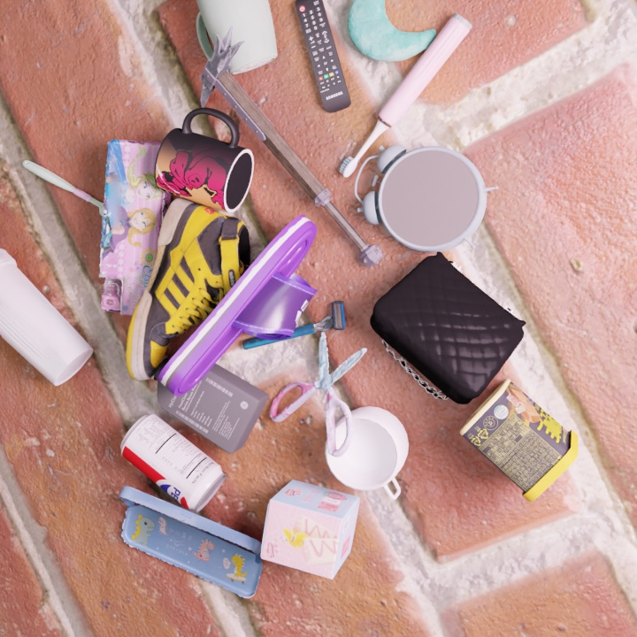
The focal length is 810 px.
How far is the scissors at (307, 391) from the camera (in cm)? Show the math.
Edge pixels: (366, 348), (326, 452)
Physical size across the view ≈ 13.5 cm
Size in pixels = √((366 − 326)² + (452 − 348)²) = 111 px
Distance from the camera = focal length × physical size ÷ size in pixels = 810 × 13.5 ÷ 111 = 98.5 cm
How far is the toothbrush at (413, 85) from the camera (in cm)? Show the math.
Edge pixels: (464, 18), (342, 176)
Physical size across the view ≈ 23.5 cm
Size in pixels = √((464 − 342)² + (176 − 18)²) = 200 px
Distance from the camera = focal length × physical size ÷ size in pixels = 810 × 23.5 ÷ 200 = 95.2 cm
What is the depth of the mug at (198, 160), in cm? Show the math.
Edge pixels: (160, 144), (253, 175)
Physical size across the view ≈ 12.1 cm
Size in pixels = √((253 − 160)² + (175 − 144)²) = 98 px
Distance from the camera = focal length × physical size ÷ size in pixels = 810 × 12.1 ÷ 98 = 100.0 cm
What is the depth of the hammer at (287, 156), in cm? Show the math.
Edge pixels: (215, 42), (369, 267)
Physical size across the view ≈ 33.0 cm
Size in pixels = √((369 − 215)² + (267 − 42)²) = 273 px
Distance from the camera = focal length × physical size ÷ size in pixels = 810 × 33.0 ÷ 273 = 97.9 cm
